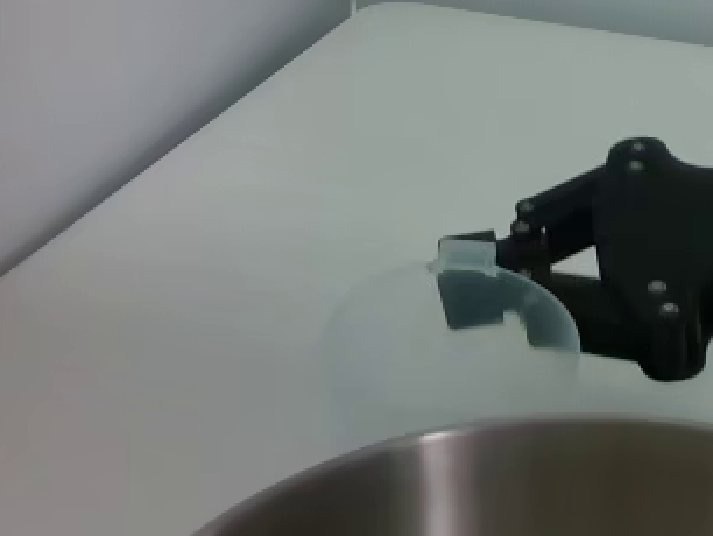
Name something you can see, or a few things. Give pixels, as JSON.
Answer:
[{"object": "grain cup", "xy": [455, 332]}]

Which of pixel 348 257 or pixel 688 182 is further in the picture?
pixel 348 257

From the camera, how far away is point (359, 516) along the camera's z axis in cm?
32.3

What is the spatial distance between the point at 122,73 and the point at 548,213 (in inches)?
11.01

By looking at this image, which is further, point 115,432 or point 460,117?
point 460,117

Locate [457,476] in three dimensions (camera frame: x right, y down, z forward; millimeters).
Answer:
(24, 49, 331)

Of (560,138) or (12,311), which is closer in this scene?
(12,311)

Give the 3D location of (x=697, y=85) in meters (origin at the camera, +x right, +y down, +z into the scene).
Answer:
(0.181, -0.098, 0.743)

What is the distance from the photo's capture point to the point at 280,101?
727 millimetres

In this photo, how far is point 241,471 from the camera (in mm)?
467

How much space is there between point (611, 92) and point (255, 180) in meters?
0.205

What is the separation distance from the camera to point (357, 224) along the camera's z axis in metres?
0.612

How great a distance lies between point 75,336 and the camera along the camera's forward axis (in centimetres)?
53.8

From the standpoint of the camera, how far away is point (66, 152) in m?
0.613

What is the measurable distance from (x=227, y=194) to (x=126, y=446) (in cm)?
18.3

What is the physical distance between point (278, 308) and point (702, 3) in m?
0.381

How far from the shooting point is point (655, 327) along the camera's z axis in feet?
1.281

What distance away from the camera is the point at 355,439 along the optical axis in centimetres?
48.0
